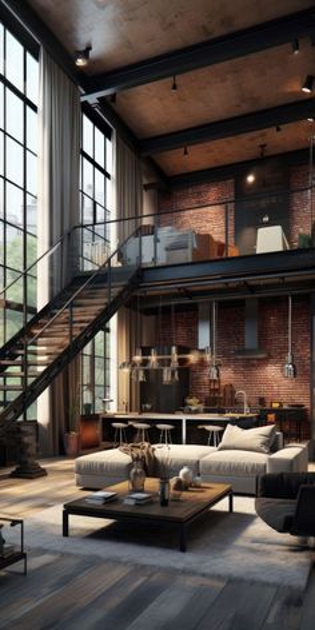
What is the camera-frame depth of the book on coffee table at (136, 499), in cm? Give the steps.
Edges: (123, 500), (153, 498)
Actual size across the line of sight ≈ 24.4 cm
Size in the image = sqrt((153 - 123)^2 + (500 - 498)^2) = 30 px
Focal length ≈ 580 px
Depth = focal length * actual size / size in the image = 580 * 24.4 / 30 = 471.7 cm
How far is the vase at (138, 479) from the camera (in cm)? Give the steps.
Edges: (138, 462), (138, 492)
Actual size across the line of sight ≈ 27.6 cm
Size in the image = 492 - 462 = 30 px
Depth = focal length * actual size / size in the image = 580 * 27.6 / 30 = 533.6 cm
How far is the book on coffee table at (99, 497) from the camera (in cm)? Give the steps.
Edges: (85, 497), (117, 497)
Actual size across the line of sight ≈ 26.6 cm
Size in the image = 117 - 85 = 32 px
Depth = focal length * actual size / size in the image = 580 * 26.6 / 32 = 482.1 cm
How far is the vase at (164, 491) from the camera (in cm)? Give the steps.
Edges: (164, 479), (164, 506)
Actual size across the line of sight ≈ 22.6 cm
Size in the image = 506 - 479 = 27 px
Depth = focal length * actual size / size in the image = 580 * 22.6 / 27 = 485.5 cm
